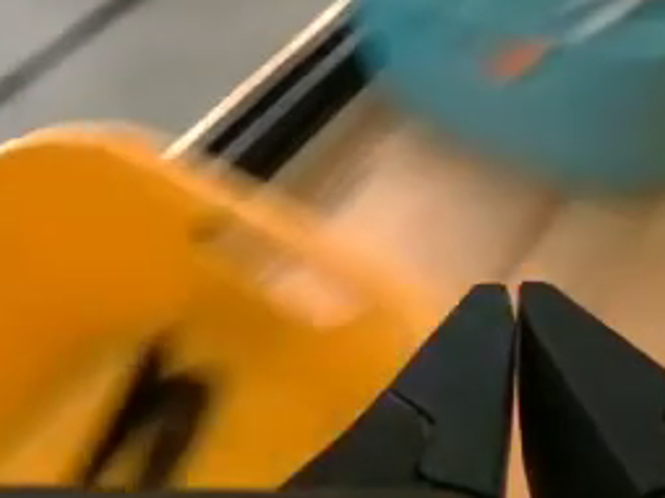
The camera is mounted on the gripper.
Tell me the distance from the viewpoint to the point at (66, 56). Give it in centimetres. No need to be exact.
183 cm

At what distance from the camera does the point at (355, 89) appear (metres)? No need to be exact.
0.32 m

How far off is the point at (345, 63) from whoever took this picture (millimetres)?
314 mm

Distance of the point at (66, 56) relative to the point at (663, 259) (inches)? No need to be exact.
69 in

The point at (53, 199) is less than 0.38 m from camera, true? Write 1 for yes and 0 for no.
1

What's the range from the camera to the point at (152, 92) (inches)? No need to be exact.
67 in

